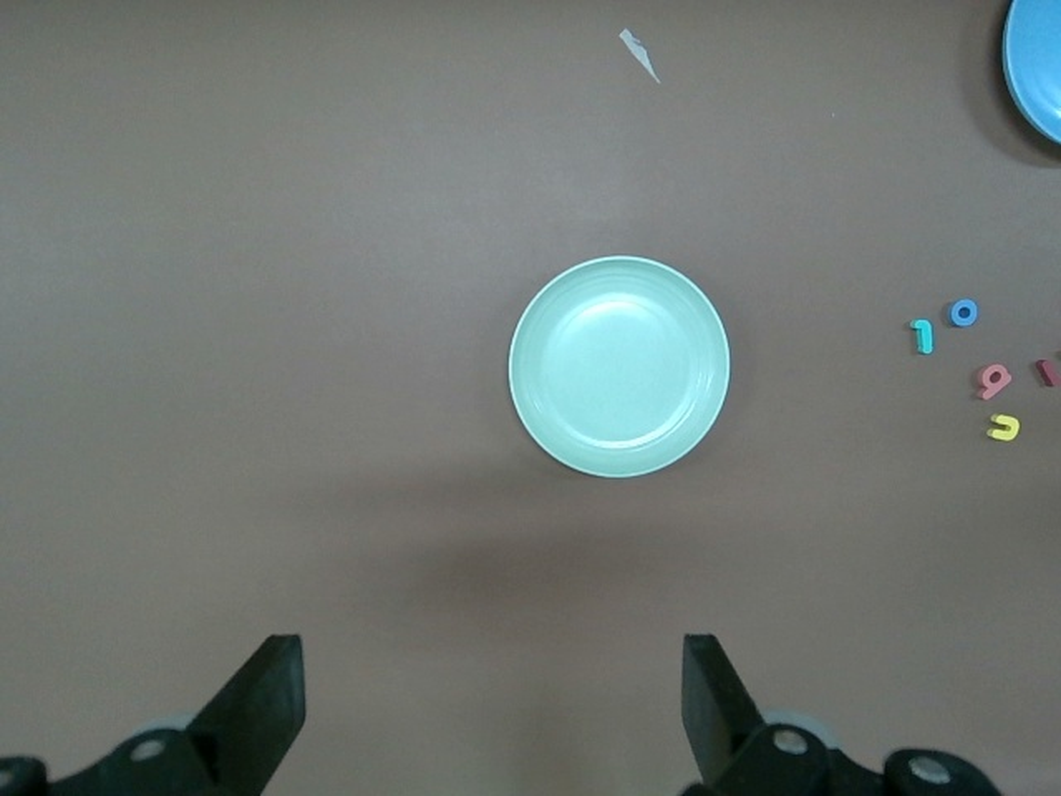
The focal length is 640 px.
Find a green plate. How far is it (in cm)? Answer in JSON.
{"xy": [620, 349], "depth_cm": 59.0}
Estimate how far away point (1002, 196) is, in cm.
58.6
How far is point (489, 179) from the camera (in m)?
0.57
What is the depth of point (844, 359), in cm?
60.3
